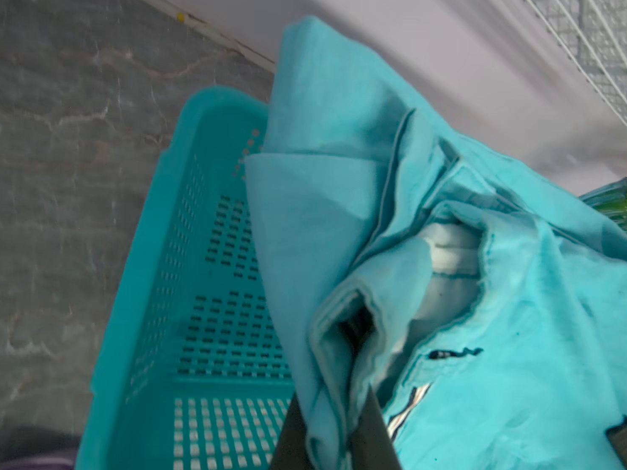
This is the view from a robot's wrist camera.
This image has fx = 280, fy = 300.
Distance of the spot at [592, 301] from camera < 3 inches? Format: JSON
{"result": false}
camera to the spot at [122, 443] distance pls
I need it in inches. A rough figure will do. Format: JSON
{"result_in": 7}
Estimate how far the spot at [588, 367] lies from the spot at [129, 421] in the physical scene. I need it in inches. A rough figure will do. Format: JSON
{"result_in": 11}
